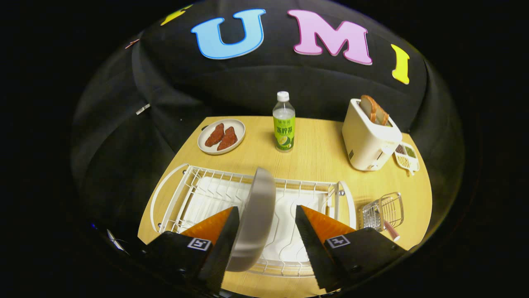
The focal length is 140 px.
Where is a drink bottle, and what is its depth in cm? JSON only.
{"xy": [284, 121], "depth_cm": 32.7}
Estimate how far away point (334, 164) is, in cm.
37.4
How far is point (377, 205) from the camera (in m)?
0.197
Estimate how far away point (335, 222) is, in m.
0.093
